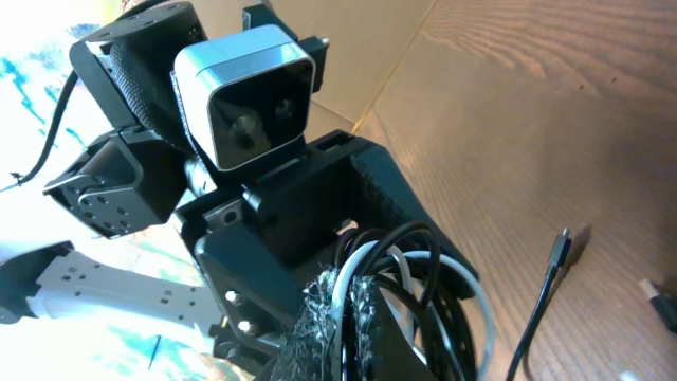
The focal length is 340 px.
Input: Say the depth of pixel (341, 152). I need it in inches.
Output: 6.5 inches
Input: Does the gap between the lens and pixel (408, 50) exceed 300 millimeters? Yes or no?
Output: yes
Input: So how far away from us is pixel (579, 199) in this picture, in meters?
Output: 0.246 meters
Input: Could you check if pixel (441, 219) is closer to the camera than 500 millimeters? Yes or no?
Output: yes
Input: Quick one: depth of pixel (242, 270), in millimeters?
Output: 124 millimeters
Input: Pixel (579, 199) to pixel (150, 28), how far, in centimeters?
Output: 28.8 centimeters
